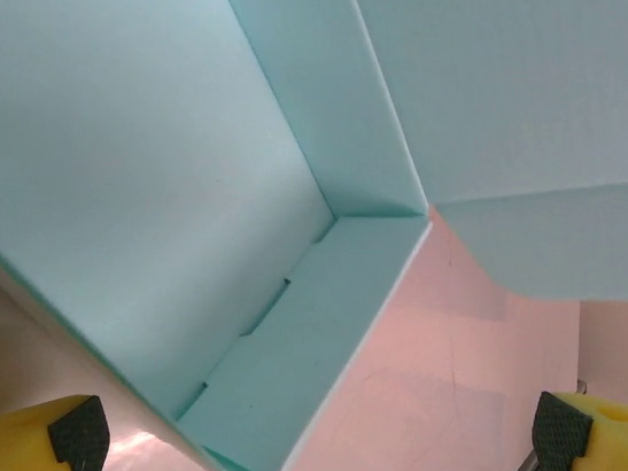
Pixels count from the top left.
Measured from the camera, the surface at column 386, row 367 sits behind the surface at column 185, row 241 by 8.8 centimetres.
From the viewpoint of this photo, the surface at column 556, row 338 is 50.1 centimetres away.
Looking through the camera, the surface at column 384, row 462 is about 21.7 centimetres away.
Between the surface at column 239, row 346 and the surface at column 415, row 263, the nearer to the camera turns out to be the surface at column 239, row 346.
The depth of the surface at column 587, row 25 is 10.7 centimetres.
The vector from the surface at column 415, row 263 to the surface at column 587, row 25 has a length of 14.5 centimetres.
